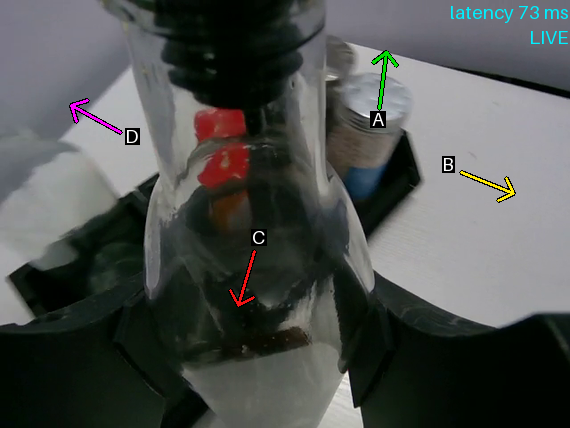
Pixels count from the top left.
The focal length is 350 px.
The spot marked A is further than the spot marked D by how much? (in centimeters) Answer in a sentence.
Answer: The extra depth of the spot marked A over the spot marked D is 9.8 centimetres.
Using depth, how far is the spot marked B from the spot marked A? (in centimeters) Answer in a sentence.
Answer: The estimated distance from the spot marked A to the spot marked B is 31.2 centimetres.
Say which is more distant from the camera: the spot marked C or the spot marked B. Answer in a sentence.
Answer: Of the spot marked C and the spot marked B, the more remote from the camera is the spot marked B.
